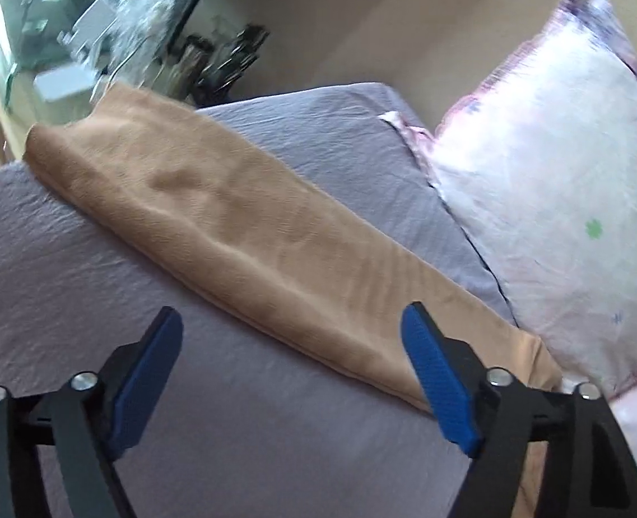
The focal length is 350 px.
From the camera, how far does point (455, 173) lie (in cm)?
38.3

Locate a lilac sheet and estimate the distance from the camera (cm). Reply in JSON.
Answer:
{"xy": [31, 303], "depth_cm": 9.6}

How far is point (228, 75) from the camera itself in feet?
2.183

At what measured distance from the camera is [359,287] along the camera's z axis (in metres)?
0.205

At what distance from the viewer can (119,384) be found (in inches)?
2.72

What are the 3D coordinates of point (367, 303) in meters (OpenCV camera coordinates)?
(0.029, 0.026, 0.202)

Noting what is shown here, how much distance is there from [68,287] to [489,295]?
361mm

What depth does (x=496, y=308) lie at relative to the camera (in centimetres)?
33.5

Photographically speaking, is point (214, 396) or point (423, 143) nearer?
point (214, 396)

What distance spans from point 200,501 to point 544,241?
0.401 m

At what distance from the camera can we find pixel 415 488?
0.171 metres

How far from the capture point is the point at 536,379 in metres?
0.340

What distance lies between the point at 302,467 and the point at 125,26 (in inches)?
28.29

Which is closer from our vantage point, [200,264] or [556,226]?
[200,264]

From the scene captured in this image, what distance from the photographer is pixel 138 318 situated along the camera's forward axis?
12.4 cm

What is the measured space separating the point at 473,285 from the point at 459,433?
0.274m

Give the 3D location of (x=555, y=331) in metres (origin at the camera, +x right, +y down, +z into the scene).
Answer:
(0.311, 0.104, 0.371)

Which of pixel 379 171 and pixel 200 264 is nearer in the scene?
pixel 200 264
